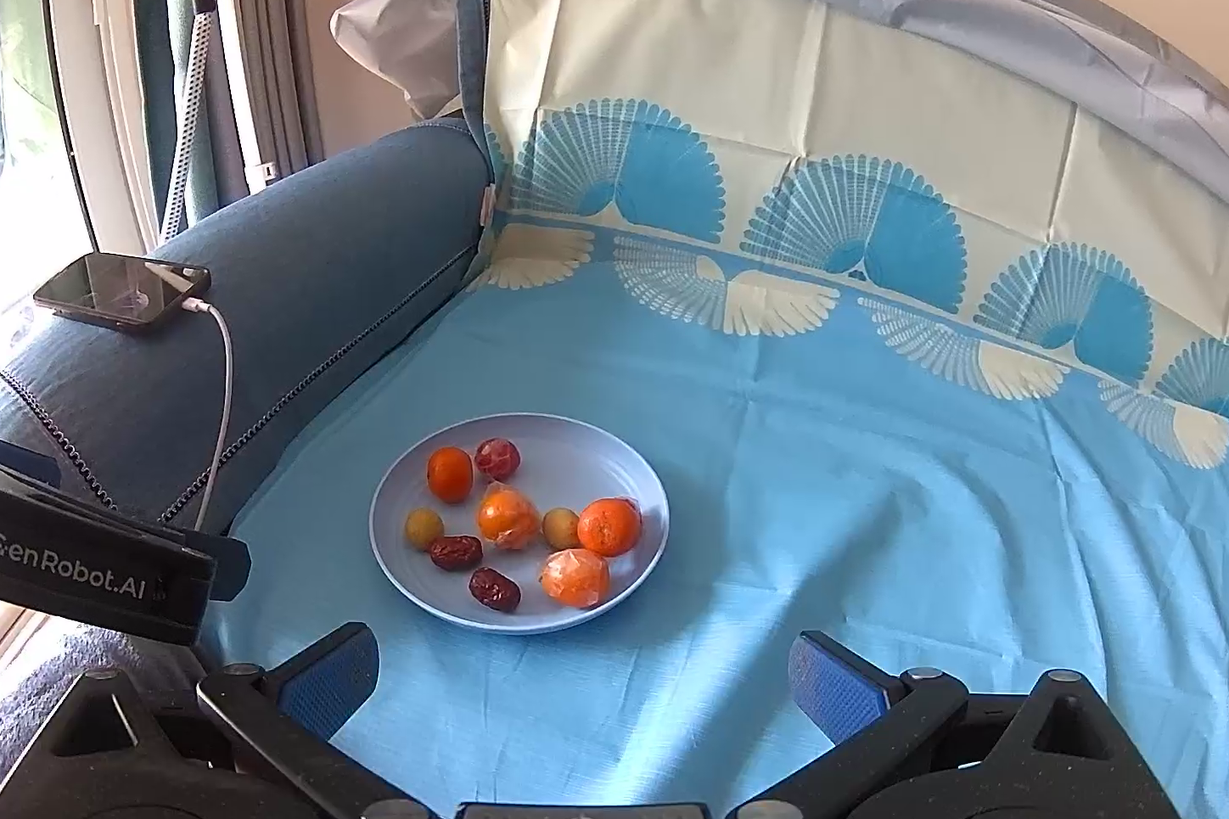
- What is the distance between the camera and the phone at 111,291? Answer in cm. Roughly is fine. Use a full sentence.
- Seen from the camera, the phone at 111,291 lies at a depth of 35cm.
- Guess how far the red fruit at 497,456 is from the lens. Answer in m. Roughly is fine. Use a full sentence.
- The camera is separated from the red fruit at 497,456 by 0.44m.
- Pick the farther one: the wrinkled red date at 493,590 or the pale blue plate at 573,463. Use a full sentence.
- Ranking the wrinkled red date at 493,590 and the pale blue plate at 573,463 by depth, the farther comes out as the pale blue plate.
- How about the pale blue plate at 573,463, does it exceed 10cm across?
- Yes
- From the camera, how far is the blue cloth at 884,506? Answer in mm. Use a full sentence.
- From the lens, the blue cloth at 884,506 is about 442mm away.
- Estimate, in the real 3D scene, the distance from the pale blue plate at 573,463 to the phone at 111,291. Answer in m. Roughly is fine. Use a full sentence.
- The distance of the pale blue plate at 573,463 from the phone at 111,291 is about 0.37m.
